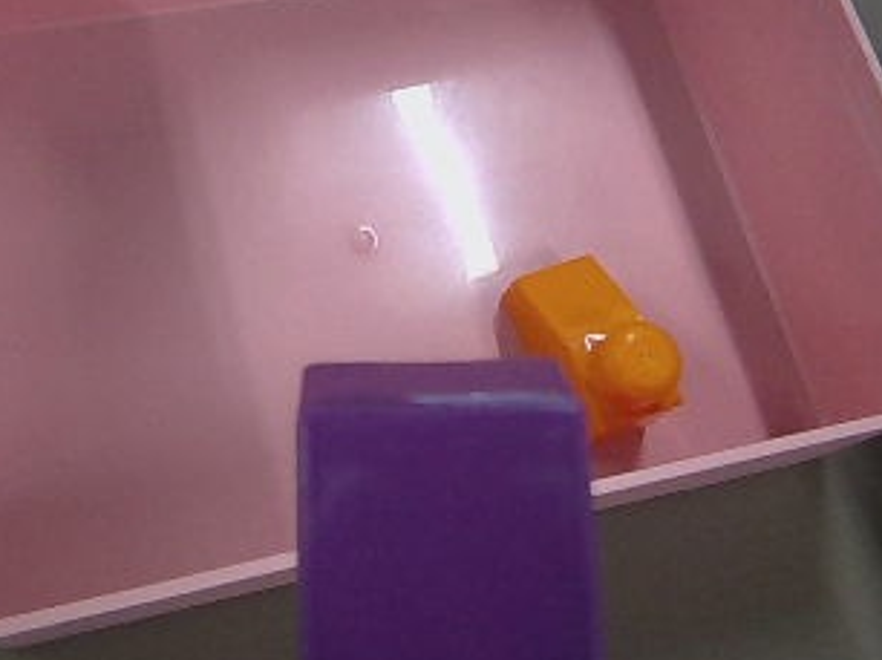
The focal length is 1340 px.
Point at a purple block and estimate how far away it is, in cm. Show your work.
Location: (448, 546)
Edges: (304, 615), (598, 611)
Size in pixels = sqrt((598 - 304)^2 + (615 - 611)^2) = 294 px
Actual size: about 3.0 cm
Distance from the camera = focal length * actual size / size in pixels = 1340 * 3.0 / 294 = 13.7 cm
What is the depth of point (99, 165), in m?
0.495
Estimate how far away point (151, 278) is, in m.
0.479
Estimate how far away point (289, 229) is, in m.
0.495
